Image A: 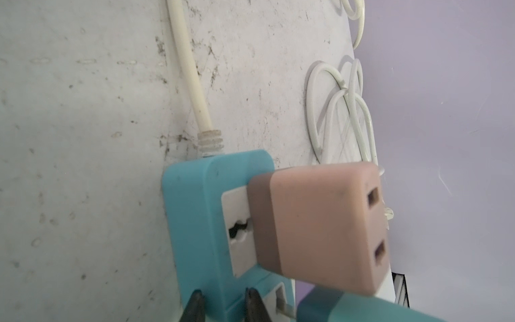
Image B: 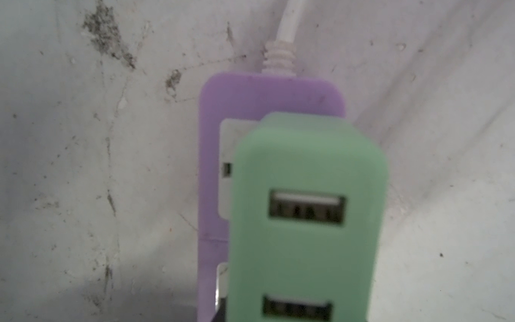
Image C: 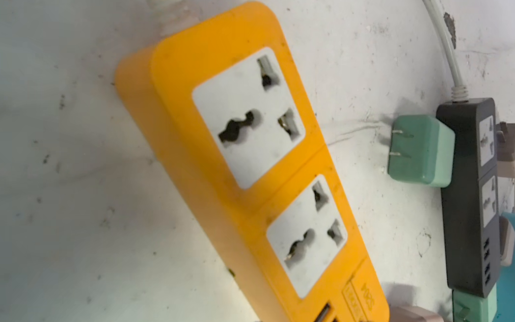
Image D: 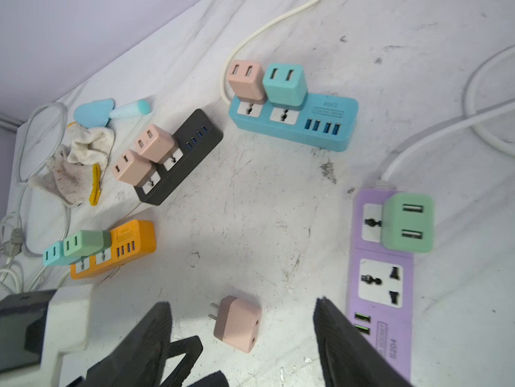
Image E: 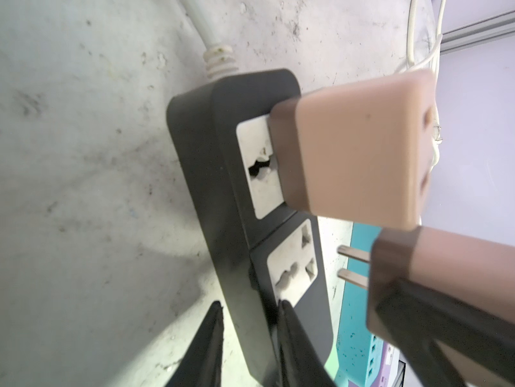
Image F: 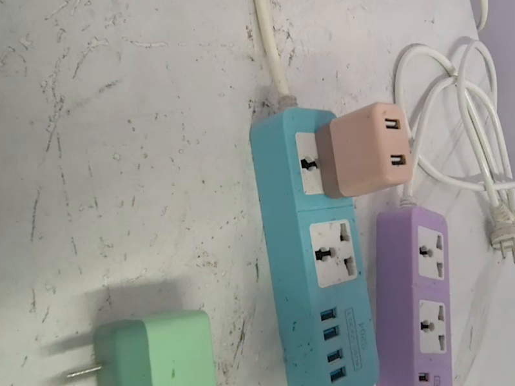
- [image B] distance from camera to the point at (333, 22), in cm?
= 10.2
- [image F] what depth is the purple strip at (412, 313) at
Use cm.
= 28.8
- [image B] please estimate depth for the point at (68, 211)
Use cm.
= 14.0
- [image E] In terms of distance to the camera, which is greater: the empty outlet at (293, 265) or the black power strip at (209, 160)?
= empty outlet
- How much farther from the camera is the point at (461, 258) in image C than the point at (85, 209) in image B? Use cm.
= 12.3
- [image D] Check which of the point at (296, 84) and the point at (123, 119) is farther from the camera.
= point at (123, 119)
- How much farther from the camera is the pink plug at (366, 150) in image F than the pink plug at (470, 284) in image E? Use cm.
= 16.3
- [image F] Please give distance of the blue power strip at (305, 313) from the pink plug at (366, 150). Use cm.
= 9.0
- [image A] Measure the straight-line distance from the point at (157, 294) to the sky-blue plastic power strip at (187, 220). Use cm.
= 3.6
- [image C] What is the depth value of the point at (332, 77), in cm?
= 17.6
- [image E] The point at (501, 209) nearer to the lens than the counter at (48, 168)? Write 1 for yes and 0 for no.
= 0
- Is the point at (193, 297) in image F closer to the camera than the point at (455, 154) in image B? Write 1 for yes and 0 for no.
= 0
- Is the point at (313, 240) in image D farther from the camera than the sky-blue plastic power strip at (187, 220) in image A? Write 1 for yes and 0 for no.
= 1
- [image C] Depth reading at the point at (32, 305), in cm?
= 11.0
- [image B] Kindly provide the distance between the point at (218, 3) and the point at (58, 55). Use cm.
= 7.6
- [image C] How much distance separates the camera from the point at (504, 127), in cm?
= 31.6
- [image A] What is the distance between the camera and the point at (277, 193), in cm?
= 9.1
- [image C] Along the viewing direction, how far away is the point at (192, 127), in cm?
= 10.0
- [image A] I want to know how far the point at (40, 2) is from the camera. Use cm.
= 7.3
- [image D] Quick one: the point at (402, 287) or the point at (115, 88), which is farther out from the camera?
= point at (115, 88)
